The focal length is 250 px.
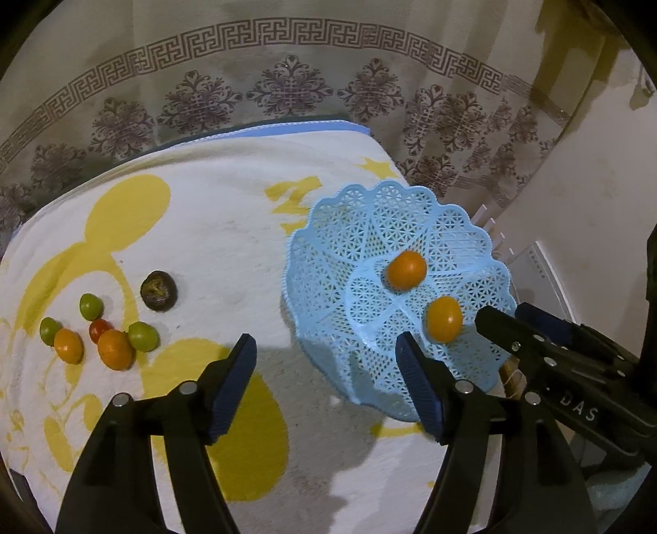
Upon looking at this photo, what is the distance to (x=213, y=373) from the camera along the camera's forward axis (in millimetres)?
84

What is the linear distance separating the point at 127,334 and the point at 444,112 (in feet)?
1.953

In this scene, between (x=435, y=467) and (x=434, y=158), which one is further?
(x=434, y=158)

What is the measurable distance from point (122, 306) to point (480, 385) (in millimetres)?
349

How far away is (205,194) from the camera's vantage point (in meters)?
0.274

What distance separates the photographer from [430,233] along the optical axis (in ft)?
0.835

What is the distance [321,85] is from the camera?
13.79 inches

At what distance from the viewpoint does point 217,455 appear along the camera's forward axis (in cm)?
15.9

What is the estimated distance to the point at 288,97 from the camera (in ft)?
1.173

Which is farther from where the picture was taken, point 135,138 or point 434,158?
point 434,158

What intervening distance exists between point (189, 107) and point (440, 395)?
1.525 feet

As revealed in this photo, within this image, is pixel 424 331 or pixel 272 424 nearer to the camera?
pixel 272 424

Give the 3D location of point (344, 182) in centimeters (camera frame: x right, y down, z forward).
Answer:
(2.2, -10.5, 28.9)

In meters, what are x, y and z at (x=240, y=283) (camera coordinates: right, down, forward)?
(-0.082, 0.011, 0.229)

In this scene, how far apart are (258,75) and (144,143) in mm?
235

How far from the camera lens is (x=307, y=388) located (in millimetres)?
194

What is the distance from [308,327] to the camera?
0.175 m

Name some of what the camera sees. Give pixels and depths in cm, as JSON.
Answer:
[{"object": "towel", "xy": [205, 230], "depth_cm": 25.1}, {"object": "light blue lattice basket", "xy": [337, 230], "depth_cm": 23.4}]
